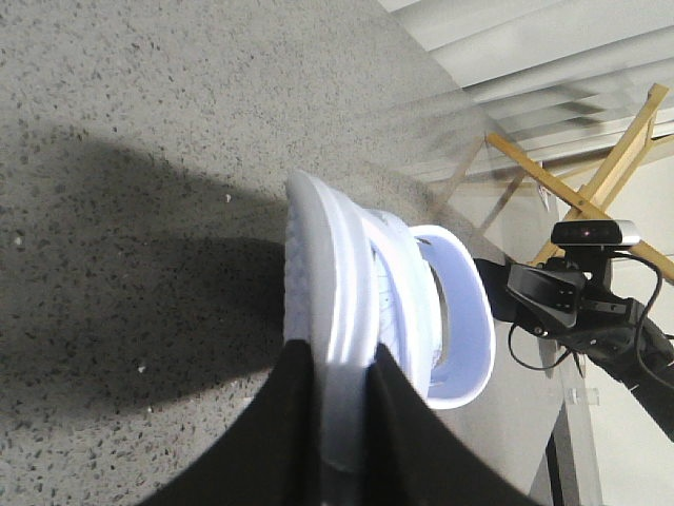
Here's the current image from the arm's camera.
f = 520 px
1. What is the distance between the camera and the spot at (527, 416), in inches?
I'd estimate 35.9 inches.
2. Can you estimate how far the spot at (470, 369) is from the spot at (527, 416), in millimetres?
Somewhere around 768 millimetres.
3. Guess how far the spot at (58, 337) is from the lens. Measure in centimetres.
I'd estimate 18.5 centimetres.
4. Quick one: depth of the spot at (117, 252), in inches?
The camera is 8.3 inches from the spot at (117, 252).
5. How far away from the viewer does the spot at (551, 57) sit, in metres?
Close to 0.744 metres.
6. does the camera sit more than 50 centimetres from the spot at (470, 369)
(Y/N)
N
